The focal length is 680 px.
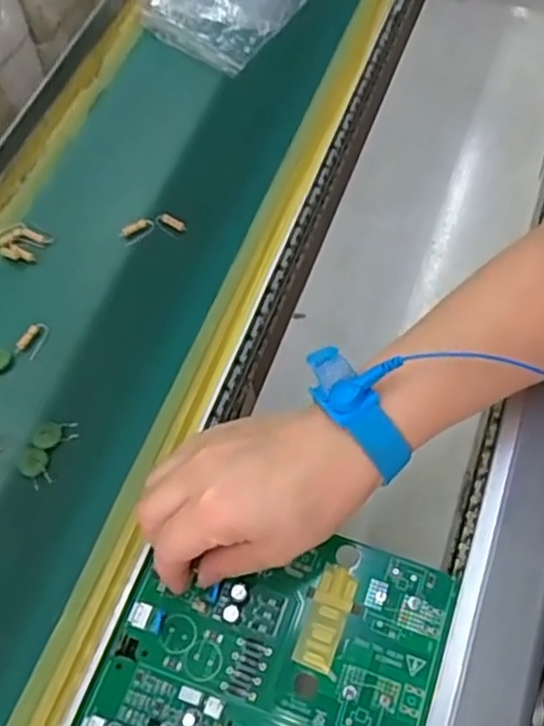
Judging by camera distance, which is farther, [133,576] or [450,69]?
[450,69]

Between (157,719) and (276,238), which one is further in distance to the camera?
(276,238)

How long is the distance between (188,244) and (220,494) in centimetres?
22.3

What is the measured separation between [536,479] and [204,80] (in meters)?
0.38

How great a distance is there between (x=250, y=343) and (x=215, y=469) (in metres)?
0.14

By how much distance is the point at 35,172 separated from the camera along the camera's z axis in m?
0.49

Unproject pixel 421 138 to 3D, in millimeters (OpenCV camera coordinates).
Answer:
(147, -218, 670)

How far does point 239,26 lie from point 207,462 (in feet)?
1.27

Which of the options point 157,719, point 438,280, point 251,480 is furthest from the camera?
point 438,280

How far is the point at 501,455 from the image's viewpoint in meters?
0.38

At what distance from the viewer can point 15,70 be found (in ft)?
1.84

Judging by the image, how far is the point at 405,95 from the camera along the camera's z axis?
68.3cm

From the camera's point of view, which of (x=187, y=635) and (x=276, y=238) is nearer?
(x=187, y=635)

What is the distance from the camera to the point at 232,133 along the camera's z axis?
0.52 meters

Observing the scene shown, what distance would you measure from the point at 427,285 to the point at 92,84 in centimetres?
30.5

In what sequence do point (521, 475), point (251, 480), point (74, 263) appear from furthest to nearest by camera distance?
point (74, 263) > point (521, 475) > point (251, 480)

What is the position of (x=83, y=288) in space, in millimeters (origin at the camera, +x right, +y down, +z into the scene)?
(-120, -47, 447)

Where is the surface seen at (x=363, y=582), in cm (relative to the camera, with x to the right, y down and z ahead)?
(5.0, 11.9, 35.9)

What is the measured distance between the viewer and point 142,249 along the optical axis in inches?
18.11

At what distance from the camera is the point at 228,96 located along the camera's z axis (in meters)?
0.52

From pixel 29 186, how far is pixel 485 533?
377 mm

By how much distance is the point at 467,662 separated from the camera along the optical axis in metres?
0.34

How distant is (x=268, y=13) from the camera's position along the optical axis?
1.804 feet
